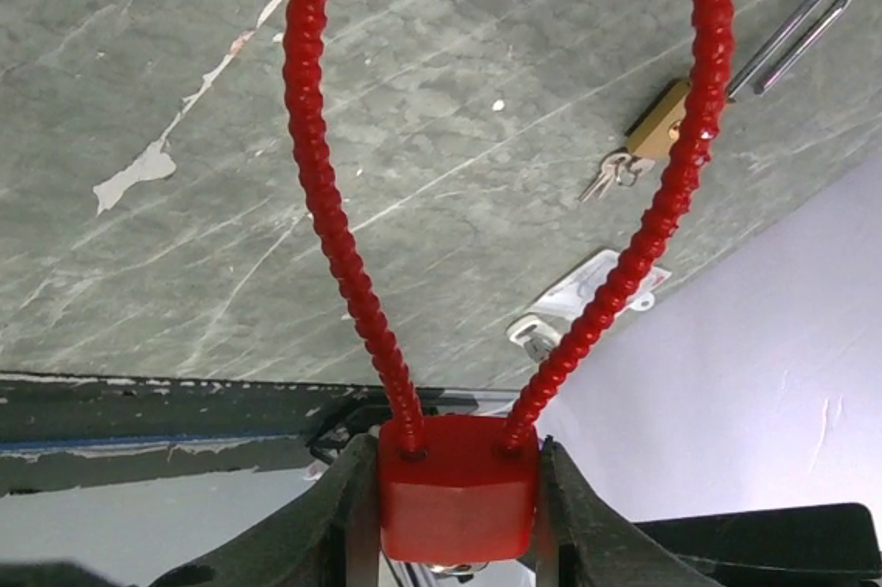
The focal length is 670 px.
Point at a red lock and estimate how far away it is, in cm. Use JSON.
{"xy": [457, 496], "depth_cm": 13.0}
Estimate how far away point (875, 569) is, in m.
0.199
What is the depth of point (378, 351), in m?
0.115
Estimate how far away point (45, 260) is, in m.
0.246
